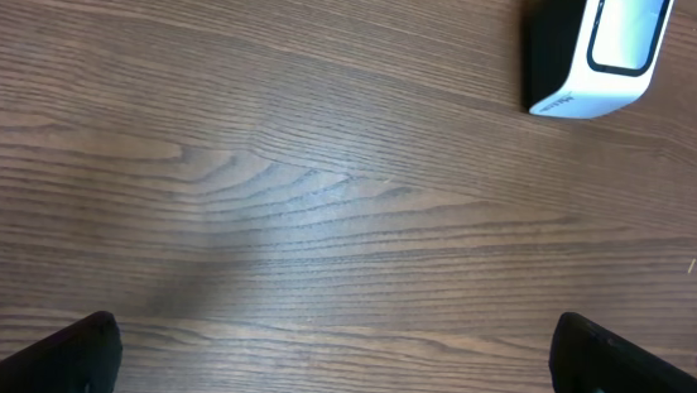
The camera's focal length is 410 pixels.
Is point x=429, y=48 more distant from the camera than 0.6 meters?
nope
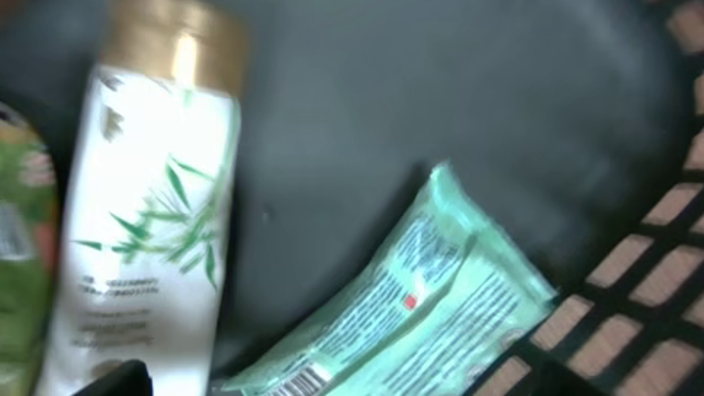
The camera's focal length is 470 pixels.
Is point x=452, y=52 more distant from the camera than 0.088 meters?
yep
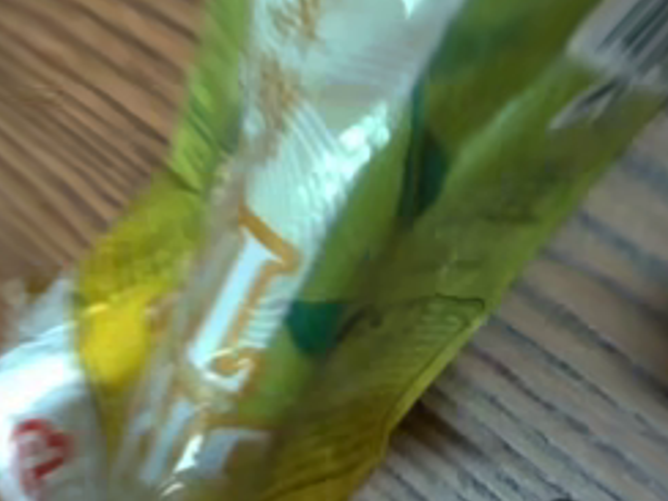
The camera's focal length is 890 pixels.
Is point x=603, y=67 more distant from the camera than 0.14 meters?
nope
